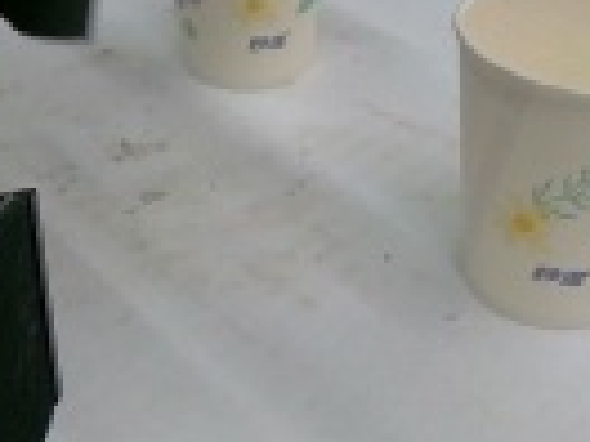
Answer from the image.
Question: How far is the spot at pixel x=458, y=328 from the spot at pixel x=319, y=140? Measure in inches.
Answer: 4.2 in.

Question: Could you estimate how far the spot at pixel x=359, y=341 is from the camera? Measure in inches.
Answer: 10.8 in.

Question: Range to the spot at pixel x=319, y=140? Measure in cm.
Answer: 36.0 cm.

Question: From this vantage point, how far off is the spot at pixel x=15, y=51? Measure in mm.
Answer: 412 mm.

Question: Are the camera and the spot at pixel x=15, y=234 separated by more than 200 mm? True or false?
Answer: False.

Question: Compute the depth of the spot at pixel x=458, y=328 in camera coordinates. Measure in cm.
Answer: 27.9 cm.

